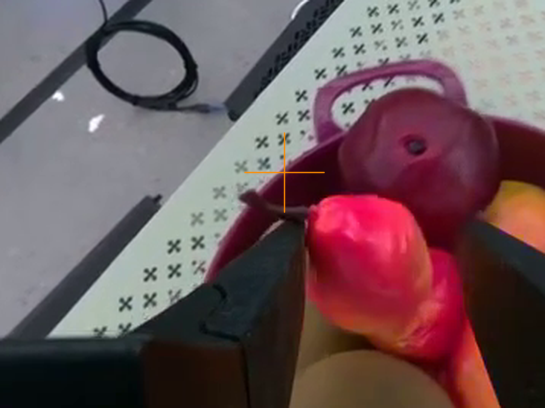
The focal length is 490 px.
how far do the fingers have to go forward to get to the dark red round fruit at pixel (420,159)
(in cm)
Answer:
1.6 centimetres
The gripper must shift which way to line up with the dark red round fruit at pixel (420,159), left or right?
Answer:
right
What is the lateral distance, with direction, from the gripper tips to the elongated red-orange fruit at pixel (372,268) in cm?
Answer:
left 0.2 centimetres
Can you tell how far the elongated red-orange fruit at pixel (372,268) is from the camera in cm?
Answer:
10.2 centimetres
